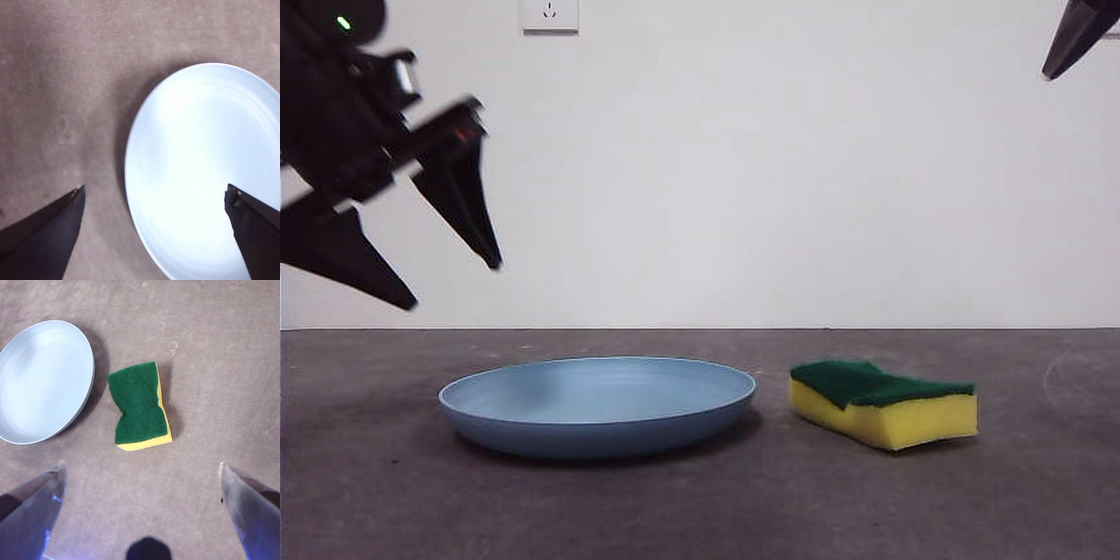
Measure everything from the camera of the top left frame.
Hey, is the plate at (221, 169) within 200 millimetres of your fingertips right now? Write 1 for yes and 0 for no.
1

